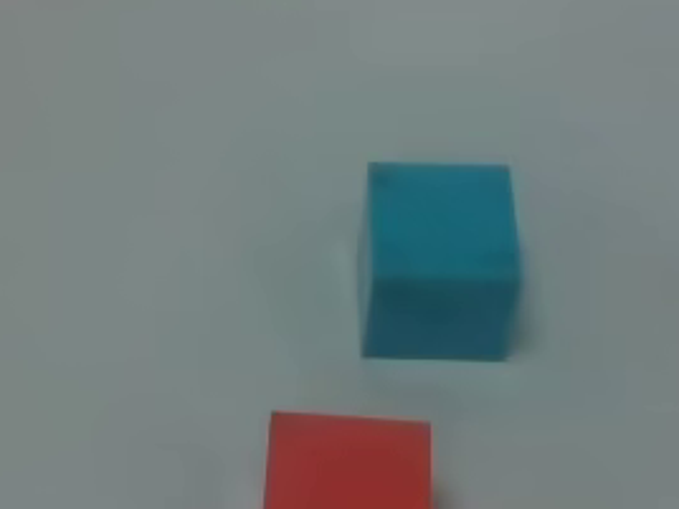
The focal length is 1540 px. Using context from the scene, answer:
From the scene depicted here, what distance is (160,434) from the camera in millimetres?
415

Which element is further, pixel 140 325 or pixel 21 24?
pixel 21 24

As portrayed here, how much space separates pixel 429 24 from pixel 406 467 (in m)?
0.206

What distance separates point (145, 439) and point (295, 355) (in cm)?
5.0

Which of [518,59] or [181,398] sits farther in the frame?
[518,59]

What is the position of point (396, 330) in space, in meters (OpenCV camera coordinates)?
(0.016, 0.021, 0.427)

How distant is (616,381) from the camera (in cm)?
44.1

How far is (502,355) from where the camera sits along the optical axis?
1.438ft

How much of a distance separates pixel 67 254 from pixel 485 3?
0.180m

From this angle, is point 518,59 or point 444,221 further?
point 518,59

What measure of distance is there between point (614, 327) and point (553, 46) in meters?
0.119

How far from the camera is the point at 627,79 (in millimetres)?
522

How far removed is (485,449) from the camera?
16.63 inches

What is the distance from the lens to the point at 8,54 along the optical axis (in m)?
0.501

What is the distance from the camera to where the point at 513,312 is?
422mm

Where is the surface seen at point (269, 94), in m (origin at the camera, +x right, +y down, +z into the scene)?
(-0.023, -0.052, 0.502)

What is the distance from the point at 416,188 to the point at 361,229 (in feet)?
0.153

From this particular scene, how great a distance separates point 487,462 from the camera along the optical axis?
1.378 feet

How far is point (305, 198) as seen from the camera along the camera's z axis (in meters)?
0.474

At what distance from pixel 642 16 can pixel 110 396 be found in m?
0.240

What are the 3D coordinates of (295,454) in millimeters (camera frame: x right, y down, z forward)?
(-11, 48, 369)
